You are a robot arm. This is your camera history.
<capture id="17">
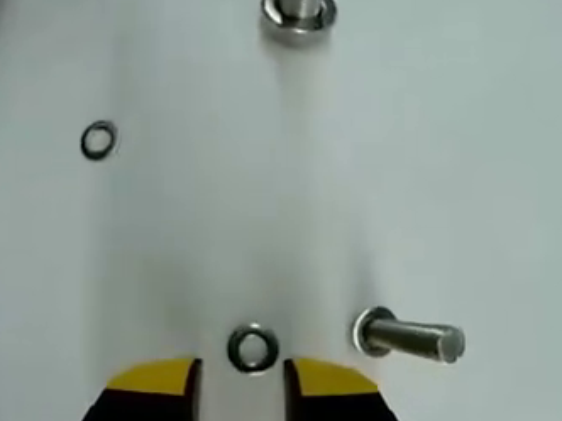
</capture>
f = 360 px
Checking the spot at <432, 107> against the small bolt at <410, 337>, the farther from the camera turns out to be the spot at <432, 107>.
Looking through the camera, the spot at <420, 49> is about 17.1 centimetres away.
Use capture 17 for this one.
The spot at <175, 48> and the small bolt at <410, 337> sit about 15.8 centimetres from each other.
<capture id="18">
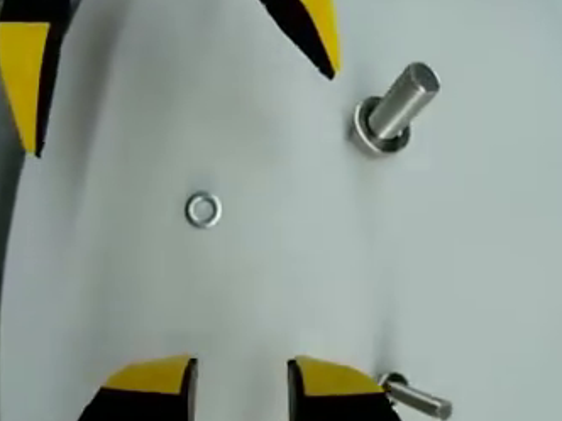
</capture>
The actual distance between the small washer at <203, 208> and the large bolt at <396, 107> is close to 11.2 centimetres.
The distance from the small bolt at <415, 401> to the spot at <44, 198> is 21.9 centimetres.
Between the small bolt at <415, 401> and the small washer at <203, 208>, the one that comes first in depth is the small bolt.
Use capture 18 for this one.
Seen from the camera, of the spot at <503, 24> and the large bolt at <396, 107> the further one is the spot at <503, 24>.
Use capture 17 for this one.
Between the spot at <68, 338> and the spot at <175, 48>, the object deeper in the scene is the spot at <175, 48>.
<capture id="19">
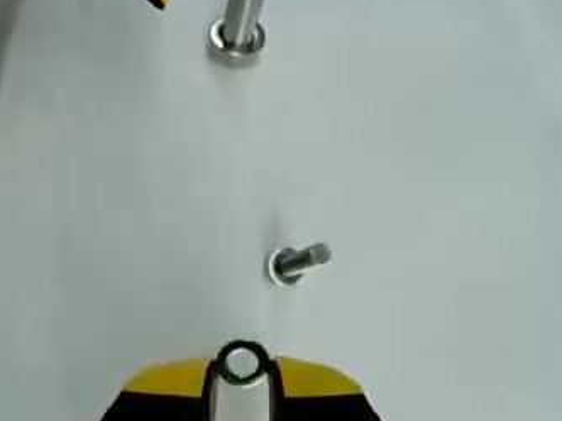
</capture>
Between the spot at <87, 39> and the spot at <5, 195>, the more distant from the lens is the spot at <87, 39>.
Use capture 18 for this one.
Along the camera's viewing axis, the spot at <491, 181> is 22.6 centimetres out.
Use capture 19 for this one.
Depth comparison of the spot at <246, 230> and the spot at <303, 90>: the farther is the spot at <303, 90>.
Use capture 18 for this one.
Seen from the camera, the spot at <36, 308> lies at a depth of 15.5 centimetres.
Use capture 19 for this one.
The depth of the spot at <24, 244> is 16.2 centimetres.
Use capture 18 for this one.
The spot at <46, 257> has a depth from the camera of 16.3 centimetres.
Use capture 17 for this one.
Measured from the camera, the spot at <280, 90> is 15.6 centimetres away.
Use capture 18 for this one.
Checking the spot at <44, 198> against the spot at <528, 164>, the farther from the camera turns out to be the spot at <528, 164>.
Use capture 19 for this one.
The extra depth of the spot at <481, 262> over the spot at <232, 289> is 4.9 centimetres.
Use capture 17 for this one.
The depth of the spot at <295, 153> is 14.9 centimetres.
